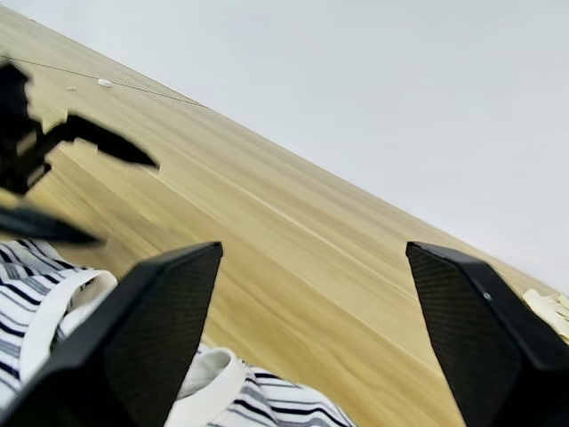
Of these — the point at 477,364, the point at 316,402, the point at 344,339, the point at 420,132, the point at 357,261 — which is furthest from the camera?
the point at 420,132

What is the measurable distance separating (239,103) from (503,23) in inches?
23.45

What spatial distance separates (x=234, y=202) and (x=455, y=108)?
1.641 feet

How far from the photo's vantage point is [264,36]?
26.49 inches

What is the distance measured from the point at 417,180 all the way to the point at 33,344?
68.0 centimetres

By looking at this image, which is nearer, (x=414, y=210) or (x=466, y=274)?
(x=466, y=274)

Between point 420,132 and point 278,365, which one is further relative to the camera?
point 420,132

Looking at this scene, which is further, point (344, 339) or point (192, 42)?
point (192, 42)

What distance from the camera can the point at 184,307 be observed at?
76 millimetres

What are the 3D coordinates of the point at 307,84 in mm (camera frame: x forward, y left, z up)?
(670, -43, 357)

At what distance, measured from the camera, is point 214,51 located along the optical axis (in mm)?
728

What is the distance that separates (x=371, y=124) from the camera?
641mm

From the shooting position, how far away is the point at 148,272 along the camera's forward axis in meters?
0.065

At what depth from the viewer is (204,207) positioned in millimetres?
366

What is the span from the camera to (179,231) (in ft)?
1.012

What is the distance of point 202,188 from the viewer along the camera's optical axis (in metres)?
0.405

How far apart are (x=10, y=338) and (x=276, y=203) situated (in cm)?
34.8

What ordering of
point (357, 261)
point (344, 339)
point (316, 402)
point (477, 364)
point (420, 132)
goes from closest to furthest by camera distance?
point (477, 364) → point (316, 402) → point (344, 339) → point (357, 261) → point (420, 132)

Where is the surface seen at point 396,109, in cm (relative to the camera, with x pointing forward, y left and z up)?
(60.9, -24.1, 26.5)

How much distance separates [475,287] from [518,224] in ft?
2.232

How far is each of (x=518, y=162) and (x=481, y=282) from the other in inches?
25.69

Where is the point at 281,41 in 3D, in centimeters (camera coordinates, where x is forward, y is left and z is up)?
(66.2, 2.1, 45.7)

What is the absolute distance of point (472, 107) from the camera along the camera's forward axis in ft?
1.796
